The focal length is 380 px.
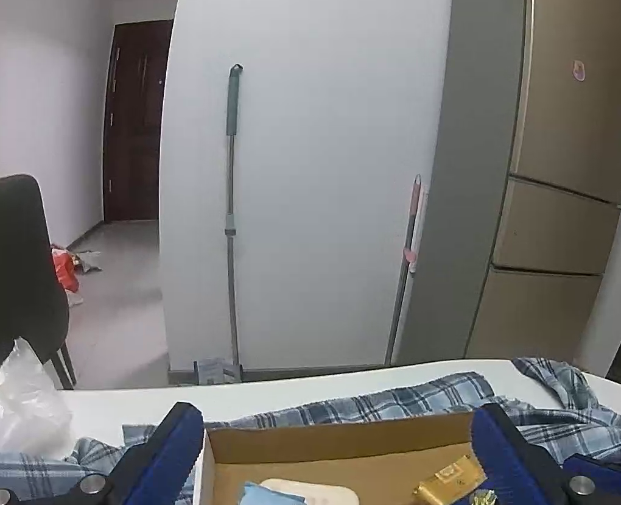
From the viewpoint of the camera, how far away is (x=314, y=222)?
130.2 centimetres

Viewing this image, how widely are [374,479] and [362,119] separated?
117.0 centimetres

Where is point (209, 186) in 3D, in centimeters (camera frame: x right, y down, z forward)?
(-33.4, -22.3, 120.4)

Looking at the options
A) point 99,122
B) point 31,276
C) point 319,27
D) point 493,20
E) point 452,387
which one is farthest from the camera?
point 99,122

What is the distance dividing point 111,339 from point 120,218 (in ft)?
7.726

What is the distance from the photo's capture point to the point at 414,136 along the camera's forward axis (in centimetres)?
126.5

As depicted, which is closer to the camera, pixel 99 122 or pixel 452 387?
pixel 452 387

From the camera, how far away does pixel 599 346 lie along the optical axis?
1.229 metres

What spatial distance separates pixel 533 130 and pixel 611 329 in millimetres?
1048

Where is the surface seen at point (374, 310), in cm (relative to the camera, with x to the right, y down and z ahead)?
(25.3, 22.6, 144.7)

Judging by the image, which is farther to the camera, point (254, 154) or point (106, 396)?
point (254, 154)

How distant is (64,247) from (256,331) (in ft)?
7.658

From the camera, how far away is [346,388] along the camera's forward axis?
0.365m

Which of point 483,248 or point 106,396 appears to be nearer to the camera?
point 106,396

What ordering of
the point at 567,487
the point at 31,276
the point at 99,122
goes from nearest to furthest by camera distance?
the point at 567,487
the point at 31,276
the point at 99,122

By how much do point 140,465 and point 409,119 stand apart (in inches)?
52.74

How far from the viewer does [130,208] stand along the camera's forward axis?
3651 mm

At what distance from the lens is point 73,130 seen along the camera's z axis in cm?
267.5

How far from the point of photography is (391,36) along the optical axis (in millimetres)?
1141

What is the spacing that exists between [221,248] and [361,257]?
1.647 feet

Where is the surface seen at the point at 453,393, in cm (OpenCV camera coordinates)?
(15.2, 14.7, 35.6)

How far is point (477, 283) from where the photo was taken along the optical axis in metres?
1.001

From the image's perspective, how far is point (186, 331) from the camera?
53.11 inches
